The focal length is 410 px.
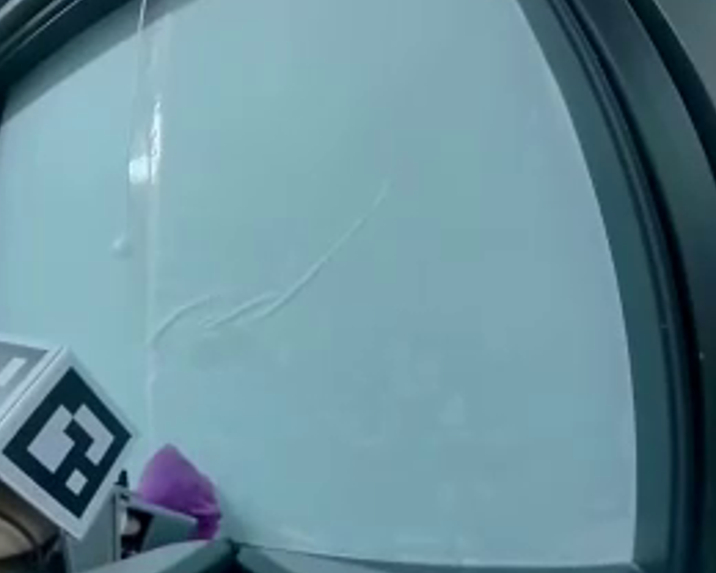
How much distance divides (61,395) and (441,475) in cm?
23.9

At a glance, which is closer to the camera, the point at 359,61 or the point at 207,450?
the point at 207,450

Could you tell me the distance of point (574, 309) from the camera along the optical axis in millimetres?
284

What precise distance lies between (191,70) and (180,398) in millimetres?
369

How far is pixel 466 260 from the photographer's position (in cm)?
31.0

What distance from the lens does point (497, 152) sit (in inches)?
12.86

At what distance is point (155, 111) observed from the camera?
0.432 m

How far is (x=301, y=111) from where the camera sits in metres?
0.380

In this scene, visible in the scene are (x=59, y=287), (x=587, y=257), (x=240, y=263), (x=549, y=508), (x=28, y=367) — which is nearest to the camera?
(x=28, y=367)

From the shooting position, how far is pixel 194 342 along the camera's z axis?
0.343 m

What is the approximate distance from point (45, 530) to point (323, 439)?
7.88 inches

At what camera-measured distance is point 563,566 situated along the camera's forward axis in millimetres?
236

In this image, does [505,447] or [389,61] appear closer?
[505,447]

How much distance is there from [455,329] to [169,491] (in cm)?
23.2

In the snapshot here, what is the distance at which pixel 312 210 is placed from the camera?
35.0 centimetres

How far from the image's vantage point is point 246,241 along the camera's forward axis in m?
0.358

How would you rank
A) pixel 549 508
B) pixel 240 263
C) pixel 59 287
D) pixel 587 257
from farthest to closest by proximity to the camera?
pixel 59 287
pixel 240 263
pixel 587 257
pixel 549 508

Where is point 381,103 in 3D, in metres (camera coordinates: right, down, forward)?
(0.025, -0.157, 0.362)

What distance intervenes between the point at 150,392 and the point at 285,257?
0.582 feet

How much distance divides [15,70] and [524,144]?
30.06 inches

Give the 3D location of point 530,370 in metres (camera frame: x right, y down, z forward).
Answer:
(0.116, 0.053, 0.279)

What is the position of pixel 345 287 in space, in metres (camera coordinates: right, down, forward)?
(-0.009, 0.001, 0.325)

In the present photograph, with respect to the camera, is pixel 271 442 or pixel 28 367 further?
pixel 271 442
